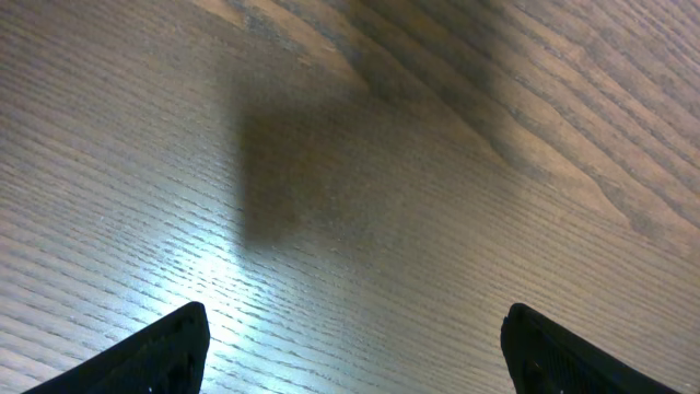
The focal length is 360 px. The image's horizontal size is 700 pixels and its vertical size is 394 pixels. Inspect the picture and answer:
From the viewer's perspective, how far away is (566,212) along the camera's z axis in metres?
0.185

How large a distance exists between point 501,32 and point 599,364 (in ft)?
0.508

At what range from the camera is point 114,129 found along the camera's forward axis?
146mm

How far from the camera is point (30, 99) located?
0.458 ft

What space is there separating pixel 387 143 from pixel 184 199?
3.69 inches

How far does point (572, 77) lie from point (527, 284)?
10.8 cm

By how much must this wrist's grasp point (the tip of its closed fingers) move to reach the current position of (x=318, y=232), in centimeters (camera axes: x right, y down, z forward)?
(-1.5, -1.8, 6.9)

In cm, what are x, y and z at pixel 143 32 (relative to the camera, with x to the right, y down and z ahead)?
(-8.6, -6.8, 14.4)

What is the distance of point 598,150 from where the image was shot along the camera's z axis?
7.25 inches

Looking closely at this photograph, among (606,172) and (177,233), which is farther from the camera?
(606,172)

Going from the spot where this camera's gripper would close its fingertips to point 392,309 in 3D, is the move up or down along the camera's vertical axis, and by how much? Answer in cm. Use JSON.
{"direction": "down", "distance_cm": 2.1}

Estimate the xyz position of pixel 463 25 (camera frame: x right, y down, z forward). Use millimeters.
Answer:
(52, -80, 165)

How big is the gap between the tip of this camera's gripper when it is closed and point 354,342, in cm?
8.6

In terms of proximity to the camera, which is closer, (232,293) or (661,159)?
(232,293)

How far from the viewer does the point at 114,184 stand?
14.8 centimetres

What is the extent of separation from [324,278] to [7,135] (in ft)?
0.464

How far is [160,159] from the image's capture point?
0.150 metres

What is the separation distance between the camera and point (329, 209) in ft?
0.538

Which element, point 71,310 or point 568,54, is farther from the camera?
point 568,54

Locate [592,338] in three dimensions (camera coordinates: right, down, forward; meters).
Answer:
(0.133, 0.079, 0.196)

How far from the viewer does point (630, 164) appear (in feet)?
0.618

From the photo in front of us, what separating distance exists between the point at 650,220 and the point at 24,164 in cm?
30.3

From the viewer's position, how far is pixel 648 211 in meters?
0.193

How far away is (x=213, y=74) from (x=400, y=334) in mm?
148

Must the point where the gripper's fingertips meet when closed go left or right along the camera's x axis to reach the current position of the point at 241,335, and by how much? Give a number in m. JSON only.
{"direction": "left", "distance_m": 0.051}
